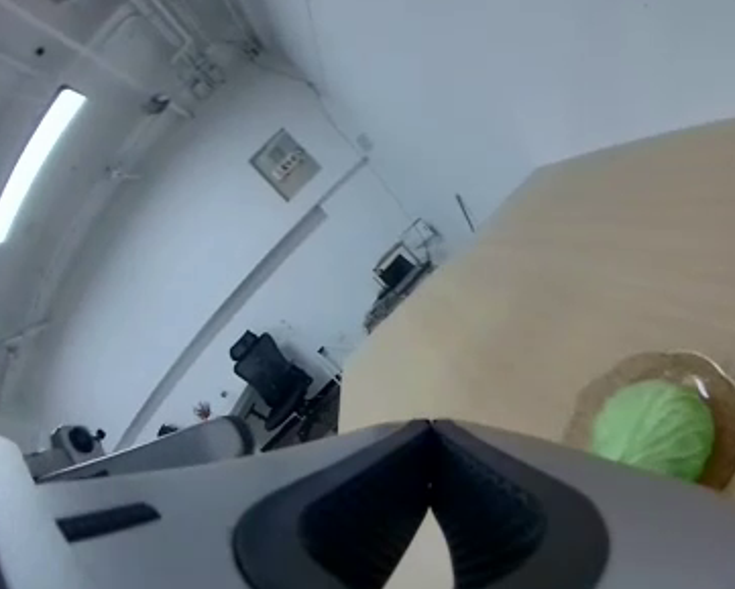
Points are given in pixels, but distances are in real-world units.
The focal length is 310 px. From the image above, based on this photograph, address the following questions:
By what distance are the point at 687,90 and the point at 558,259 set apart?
17.43 inches

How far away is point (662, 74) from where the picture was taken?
339 mm

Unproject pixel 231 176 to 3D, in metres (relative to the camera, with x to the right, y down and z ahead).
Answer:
(-1.382, -1.143, 2.903)

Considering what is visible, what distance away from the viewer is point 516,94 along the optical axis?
2.500ft

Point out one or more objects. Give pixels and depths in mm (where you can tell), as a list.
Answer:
- cabbage [656,429]: 133 mm
- plate [731,416]

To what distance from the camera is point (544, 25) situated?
0.48 meters

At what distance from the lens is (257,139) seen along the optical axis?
9.254 ft

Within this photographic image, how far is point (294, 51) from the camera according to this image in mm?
2178

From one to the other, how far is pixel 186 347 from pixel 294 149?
243.2cm

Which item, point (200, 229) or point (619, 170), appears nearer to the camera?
point (619, 170)

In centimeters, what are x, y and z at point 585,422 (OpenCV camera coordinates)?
(21.1, 13.3, 24.8)

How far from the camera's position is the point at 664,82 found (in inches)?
13.70

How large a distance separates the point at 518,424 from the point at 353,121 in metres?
2.77

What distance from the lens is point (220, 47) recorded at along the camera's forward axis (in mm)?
2270

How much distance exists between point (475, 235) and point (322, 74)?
204.1 cm

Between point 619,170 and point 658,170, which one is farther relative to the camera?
point 619,170

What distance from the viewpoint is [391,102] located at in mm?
1568

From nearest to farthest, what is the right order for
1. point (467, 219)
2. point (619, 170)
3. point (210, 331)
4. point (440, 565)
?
point (440, 565)
point (619, 170)
point (467, 219)
point (210, 331)
